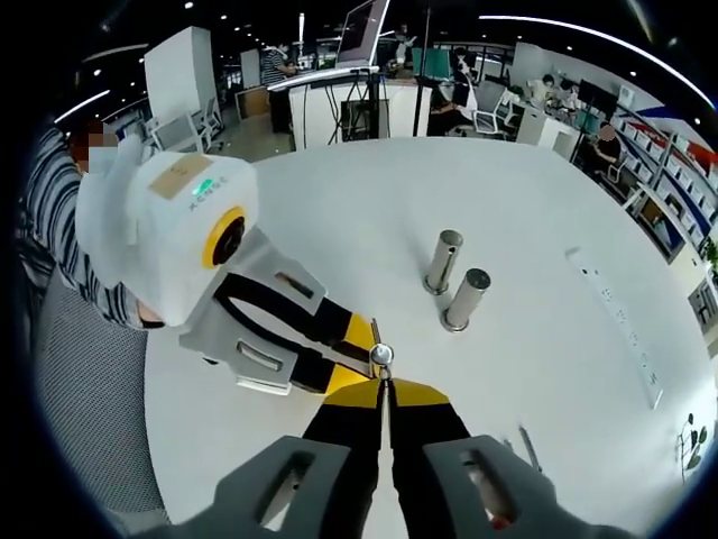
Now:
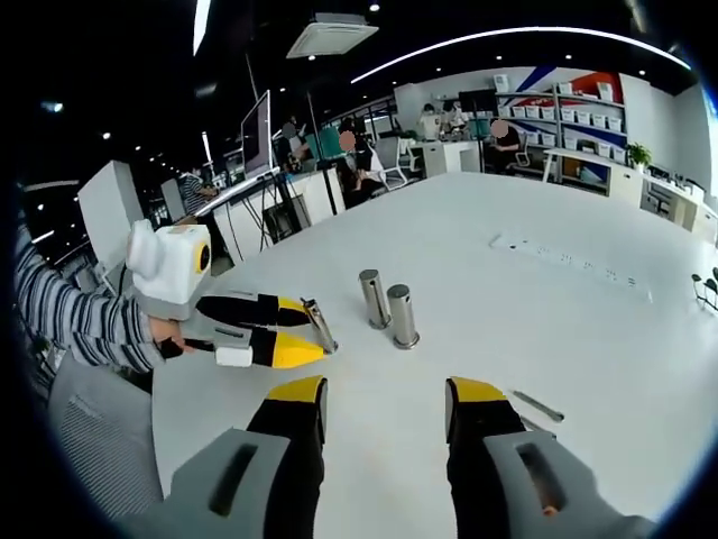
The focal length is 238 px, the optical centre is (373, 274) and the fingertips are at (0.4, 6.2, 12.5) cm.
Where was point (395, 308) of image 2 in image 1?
[465, 291]
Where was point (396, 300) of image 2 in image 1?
[472, 288]
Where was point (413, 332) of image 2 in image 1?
[466, 318]
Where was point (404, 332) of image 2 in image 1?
[458, 314]
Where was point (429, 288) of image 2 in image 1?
[497, 269]
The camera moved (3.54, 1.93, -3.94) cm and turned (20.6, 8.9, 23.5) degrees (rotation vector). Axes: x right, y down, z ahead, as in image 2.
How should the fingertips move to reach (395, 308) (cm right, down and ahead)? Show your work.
Match in image 1: (465, 291)
Lens distortion: too large to triangulate
Depth by eye ≈ 20.0 cm
Right of the camera = (x − centre x) × depth / focal length = (395 − 373) × 20.0 / 238 = 1.8 cm
Down from the camera = (y − centre y) × depth / focal length = (308 − 274) × 20.0 / 238 = 2.9 cm
From the fingertips = (right, down, depth) − fingertips = (1.8, 2.9, 20.0) − (0.4, 6.2, 12.5) = (1.4, -3.3, 7.5) cm
Between the fingers? no
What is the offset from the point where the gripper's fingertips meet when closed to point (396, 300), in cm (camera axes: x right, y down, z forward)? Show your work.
Match in image 1: (472, 288)
Lens distortion: too large to triangulate
Depth by eye ≈ 19.5 cm
Right of the camera = (x − centre x) × depth / focal length = (396 − 373) × 19.5 / 238 = 1.9 cm
Down from the camera = (y − centre y) × depth / focal length = (300 − 274) × 19.5 / 238 = 2.1 cm
From the fingertips = (right, down, depth) − fingertips = (1.9, 2.1, 19.5) − (0.4, 6.2, 12.5) = (1.5, -4.1, 7.0) cm
Between the fingers? no
